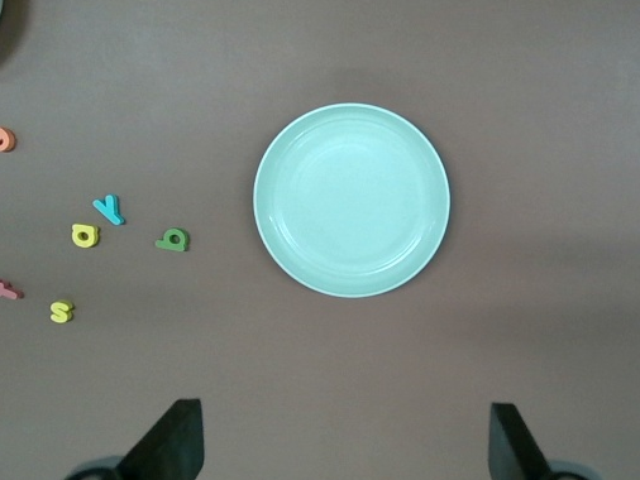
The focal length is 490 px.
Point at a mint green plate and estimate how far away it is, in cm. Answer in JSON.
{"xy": [352, 190], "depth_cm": 51.4}
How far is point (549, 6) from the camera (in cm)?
48.0
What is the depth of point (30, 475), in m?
0.601
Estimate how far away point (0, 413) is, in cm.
58.5
